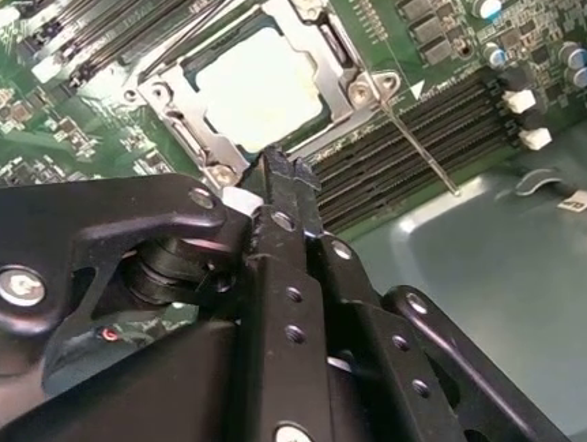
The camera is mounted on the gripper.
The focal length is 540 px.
Query: what is distance between point (x=132, y=418) and the thin metal locking lever @ (x=440, y=173)
No need to be exact.
Result: The real-world distance between point (x=132, y=418) and the thin metal locking lever @ (x=440, y=173) is approximately 21 cm.
Query: Depth check: is point (x=307, y=44) in front of the thin metal locking lever @ (x=440, y=173) from the camera's point of view?
Result: Yes.
Query: Can you measure point (x=260, y=401) to point (x=307, y=44)? No need to be exact.
Result: Between point (x=260, y=401) and point (x=307, y=44), the distance is 17 cm.
Query: Looking at this photo, what's the depth of point (x=260, y=401)? No need to be exact.
Result: From where the picture was taken, point (x=260, y=401) is about 7 cm away.
Query: what is distance between point (x=46, y=36) and point (x=232, y=33)
No need to be exact.
Result: Point (x=232, y=33) lies at a distance from point (x=46, y=36) of about 7 cm.
Query: camera to point (x=232, y=33) longer than camera to point (x=132, y=418)?
Result: Yes.
